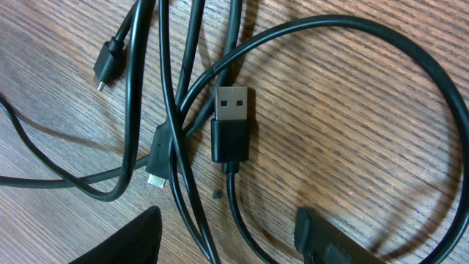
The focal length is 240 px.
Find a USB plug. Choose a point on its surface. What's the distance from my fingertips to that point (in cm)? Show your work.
Where the fingertips would meet: pixel (231, 218), depth ≈ 9.5 cm
USB plug: pixel (230, 124), depth ≈ 9.0 cm
Ahead = object depth − fingertip depth = 9.0 − 9.5 = -0.5 cm
Right of the fingertips ≈ 0.0 cm
Down from the fingertips ≈ -3.8 cm
Total distance = √(ahead² + right² + down²) = √((-0.5)² + 0.0² + (-3.8)²) = 3.8 cm
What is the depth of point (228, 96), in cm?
8.9
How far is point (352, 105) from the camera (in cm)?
8.2
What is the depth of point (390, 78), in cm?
7.6
